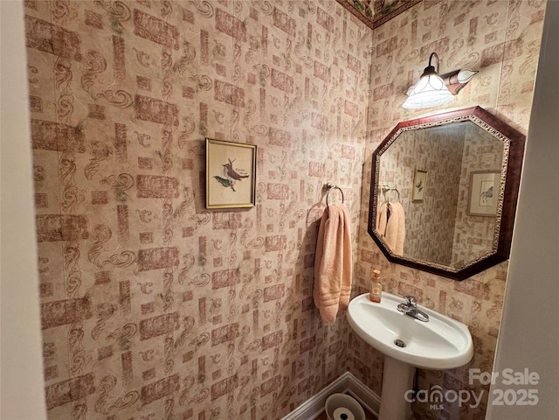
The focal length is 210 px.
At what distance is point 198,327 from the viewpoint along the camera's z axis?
3.16ft

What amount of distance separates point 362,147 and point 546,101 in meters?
1.36

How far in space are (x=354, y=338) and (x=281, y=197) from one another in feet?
4.24

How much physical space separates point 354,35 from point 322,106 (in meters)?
0.57

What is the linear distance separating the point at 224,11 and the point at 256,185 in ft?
2.47

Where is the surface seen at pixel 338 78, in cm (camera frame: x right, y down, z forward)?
(37, -83, 133)

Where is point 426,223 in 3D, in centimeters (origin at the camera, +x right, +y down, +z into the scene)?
(90, 8, 129)

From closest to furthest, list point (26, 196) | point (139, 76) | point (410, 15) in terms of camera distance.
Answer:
1. point (26, 196)
2. point (139, 76)
3. point (410, 15)

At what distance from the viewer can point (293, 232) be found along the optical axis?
1.23 metres

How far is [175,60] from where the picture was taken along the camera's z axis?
0.82 m

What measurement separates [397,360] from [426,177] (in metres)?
1.01

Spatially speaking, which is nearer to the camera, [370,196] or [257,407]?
[257,407]

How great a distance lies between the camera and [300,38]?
114 cm

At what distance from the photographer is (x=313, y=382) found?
1445 millimetres

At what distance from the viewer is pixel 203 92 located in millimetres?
888

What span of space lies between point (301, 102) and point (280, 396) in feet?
5.73

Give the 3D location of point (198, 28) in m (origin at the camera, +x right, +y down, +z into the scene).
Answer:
(-0.33, -0.74, 0.86)

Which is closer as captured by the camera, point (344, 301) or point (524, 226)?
point (524, 226)

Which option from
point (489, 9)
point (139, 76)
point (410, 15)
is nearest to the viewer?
point (139, 76)

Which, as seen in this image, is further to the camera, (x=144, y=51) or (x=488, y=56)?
(x=488, y=56)

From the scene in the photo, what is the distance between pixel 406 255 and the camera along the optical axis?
136 centimetres

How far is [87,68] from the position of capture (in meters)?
0.69

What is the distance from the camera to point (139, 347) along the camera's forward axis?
0.84m
